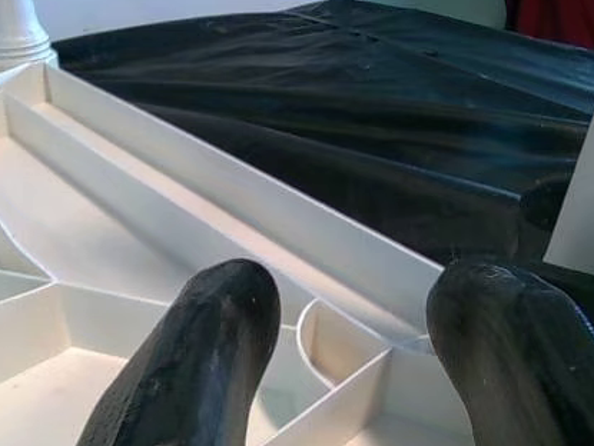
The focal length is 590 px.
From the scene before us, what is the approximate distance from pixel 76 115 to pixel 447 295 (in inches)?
14.26

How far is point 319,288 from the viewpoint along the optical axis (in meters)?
0.238

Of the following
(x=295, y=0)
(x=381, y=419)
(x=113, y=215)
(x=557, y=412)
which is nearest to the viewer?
(x=557, y=412)

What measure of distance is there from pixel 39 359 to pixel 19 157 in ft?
0.609

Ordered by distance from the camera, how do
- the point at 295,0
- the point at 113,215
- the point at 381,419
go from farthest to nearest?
the point at 295,0 > the point at 113,215 > the point at 381,419

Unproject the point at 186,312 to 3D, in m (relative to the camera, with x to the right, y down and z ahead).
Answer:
(-0.015, 0.012, 0.078)

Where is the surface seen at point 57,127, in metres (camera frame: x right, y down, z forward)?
(-0.134, -0.053, 0.329)

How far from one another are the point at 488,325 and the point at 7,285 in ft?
0.585

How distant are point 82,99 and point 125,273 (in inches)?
7.34

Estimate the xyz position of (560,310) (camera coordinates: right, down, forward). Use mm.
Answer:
(33, 11, 71)

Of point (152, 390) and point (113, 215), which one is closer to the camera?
point (152, 390)

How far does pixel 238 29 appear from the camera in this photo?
803 millimetres

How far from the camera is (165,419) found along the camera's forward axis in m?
0.061

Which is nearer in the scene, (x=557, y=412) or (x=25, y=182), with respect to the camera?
(x=557, y=412)

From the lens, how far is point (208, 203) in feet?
0.978

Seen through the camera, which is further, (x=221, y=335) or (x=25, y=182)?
(x=25, y=182)

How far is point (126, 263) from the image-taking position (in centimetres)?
26.2

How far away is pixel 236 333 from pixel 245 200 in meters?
0.203

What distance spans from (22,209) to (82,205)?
2.9cm

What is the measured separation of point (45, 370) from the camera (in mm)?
199

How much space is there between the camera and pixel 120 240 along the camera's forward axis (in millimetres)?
278

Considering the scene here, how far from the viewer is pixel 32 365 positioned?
0.655ft

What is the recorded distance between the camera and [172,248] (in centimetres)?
26.1
